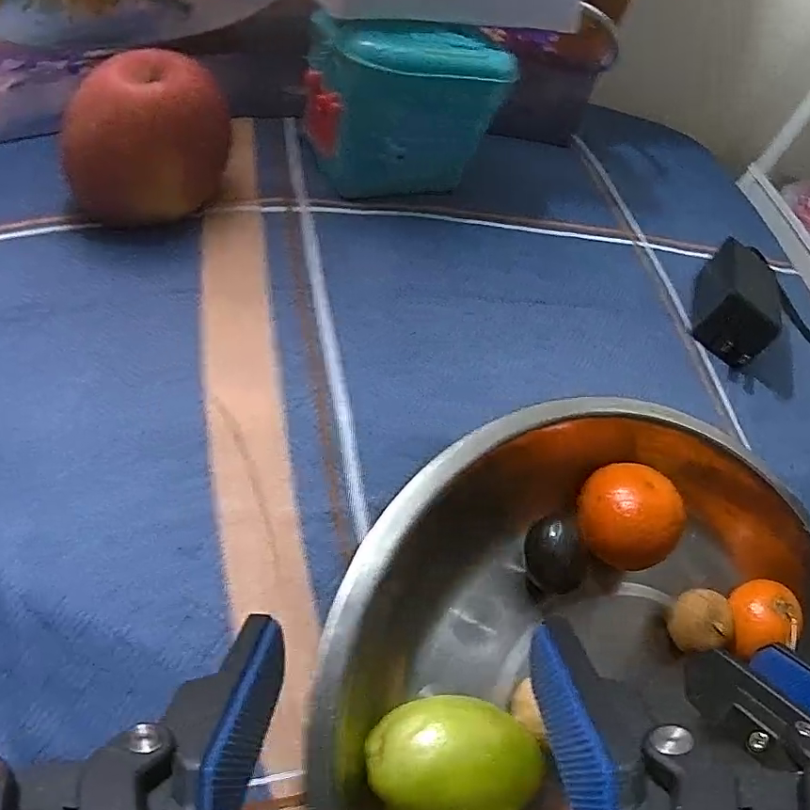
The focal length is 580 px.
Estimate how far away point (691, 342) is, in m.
0.28
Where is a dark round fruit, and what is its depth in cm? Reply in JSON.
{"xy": [554, 557], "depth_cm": 18.5}
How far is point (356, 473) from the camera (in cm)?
19.0
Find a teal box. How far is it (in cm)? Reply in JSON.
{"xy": [406, 105], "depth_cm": 21.0}
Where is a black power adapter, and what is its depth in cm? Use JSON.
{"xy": [736, 312], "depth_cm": 25.4}
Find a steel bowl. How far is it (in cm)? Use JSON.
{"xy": [383, 529], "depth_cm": 15.7}
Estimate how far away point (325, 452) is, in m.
0.19
